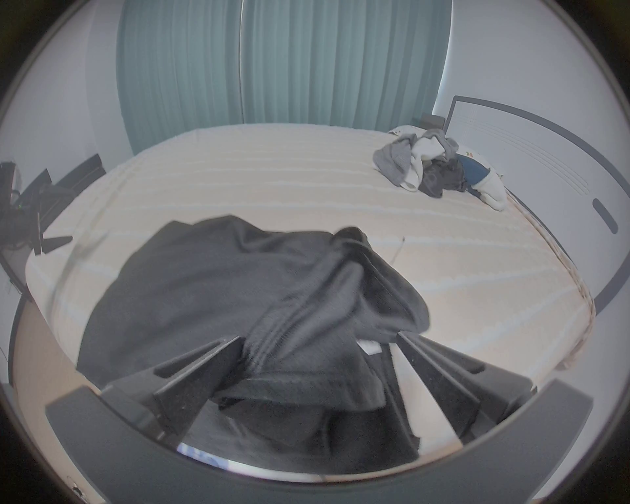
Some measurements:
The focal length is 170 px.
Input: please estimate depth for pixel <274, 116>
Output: 1234 mm.
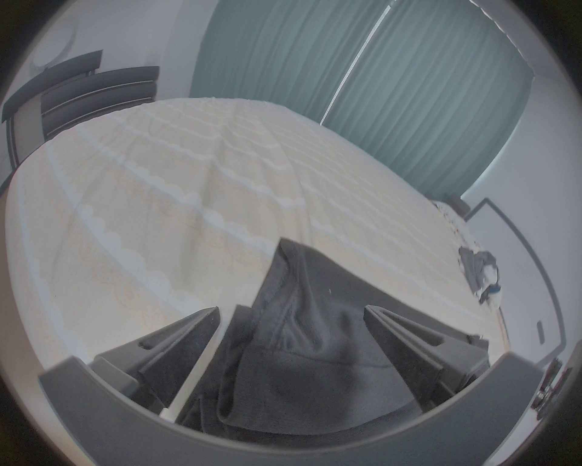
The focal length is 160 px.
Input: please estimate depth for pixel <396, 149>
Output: 1191 mm.
